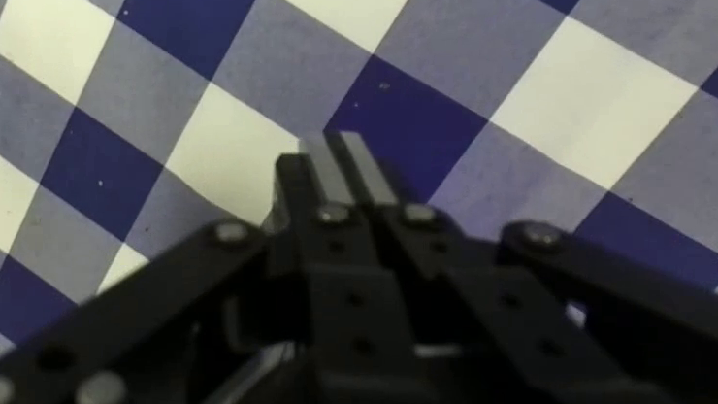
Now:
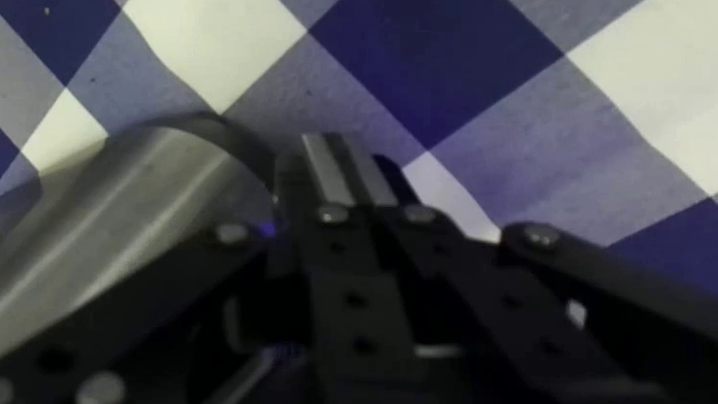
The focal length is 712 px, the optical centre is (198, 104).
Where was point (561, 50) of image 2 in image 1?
[485, 117]
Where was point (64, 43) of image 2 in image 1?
[118, 206]
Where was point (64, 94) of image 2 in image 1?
[123, 248]
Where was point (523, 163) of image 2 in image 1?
[486, 201]
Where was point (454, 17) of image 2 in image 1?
[411, 113]
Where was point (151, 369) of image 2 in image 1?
on the gripper
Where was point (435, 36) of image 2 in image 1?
[401, 128]
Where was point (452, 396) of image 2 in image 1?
on the gripper
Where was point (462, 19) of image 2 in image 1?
[416, 113]
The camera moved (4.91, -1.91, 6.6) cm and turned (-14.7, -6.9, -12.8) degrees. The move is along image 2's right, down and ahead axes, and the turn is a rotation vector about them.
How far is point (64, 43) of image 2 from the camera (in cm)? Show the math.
In image 1: (118, 206)
Lens distortion: small
Corrected for the turn = (118, 206) rotated by (14.7, 6.9, 12.8) degrees = (204, 13)
Disparity in x = 204 − 64 = 140 px
Pixels from centre = 204 − 198 = 6 px
Depth = (focal length × move right − pixels from centre × move ahead) / disparity = (712 × 4.91 − 6 × 6.6) / 140 = (3495.92 − 39.6) / 140 = 3456.32 / 140 = 24.7 cm
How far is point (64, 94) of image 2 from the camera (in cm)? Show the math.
In image 1: (123, 248)
Lens distortion: small
Corrected for the turn = (123, 248) rotated by (14.7, 6.9, 12.8) degrees = (200, 54)
Disparity in x = 200 − 64 = 136 px
Pixels from centre = 200 − 198 = 2 px
Depth = (focal length × move right − pixels from centre × move ahead) / disparity = (712 × 4.91 − 2 × 6.6) / 136 = (3495.92 − 13.2) / 136 = 3482.72 / 136 = 25.6 cm
